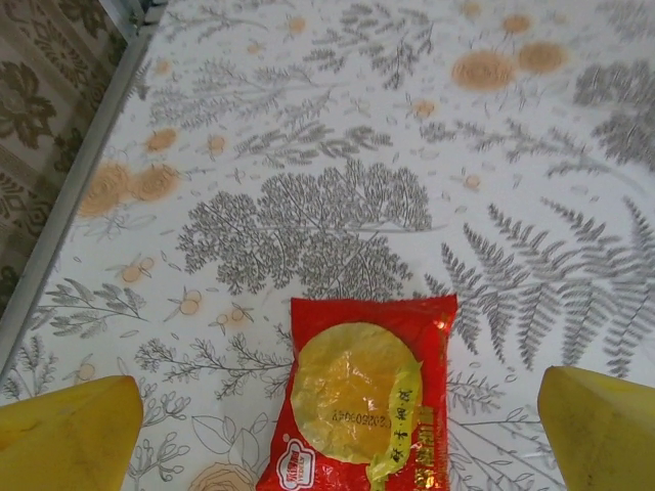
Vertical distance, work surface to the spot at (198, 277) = 0 mm.
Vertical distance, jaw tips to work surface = 110 mm.
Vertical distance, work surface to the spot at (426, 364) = 17 mm.
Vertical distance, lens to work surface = 208 mm.
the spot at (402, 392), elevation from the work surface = 19 mm.
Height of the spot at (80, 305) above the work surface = 0 mm.
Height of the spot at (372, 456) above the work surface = 18 mm.
